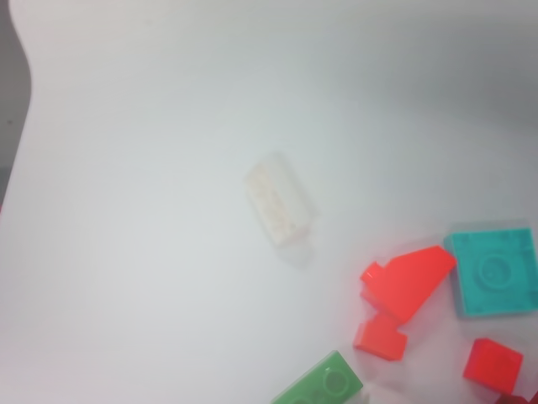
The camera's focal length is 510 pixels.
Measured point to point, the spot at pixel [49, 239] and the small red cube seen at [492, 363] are seventeen centimetres apart.
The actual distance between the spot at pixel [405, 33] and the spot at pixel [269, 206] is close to ten centimetres.
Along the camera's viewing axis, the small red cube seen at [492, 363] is nineteen centimetres out.
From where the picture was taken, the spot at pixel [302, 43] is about twenty-three centimetres away.
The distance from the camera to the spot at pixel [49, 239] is twenty centimetres.
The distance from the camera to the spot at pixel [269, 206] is twenty centimetres.
